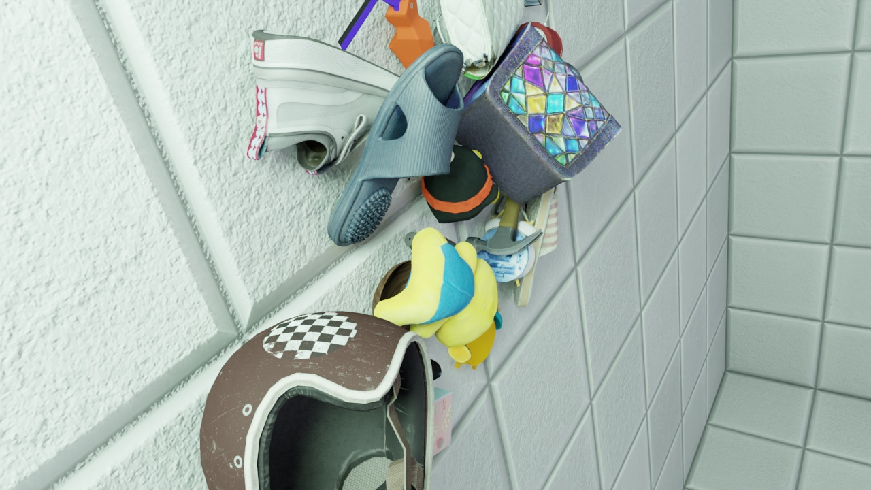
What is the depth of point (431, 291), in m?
0.79
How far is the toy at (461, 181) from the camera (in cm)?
84.8
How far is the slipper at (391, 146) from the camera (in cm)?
68.4
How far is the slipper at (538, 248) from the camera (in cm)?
107.5
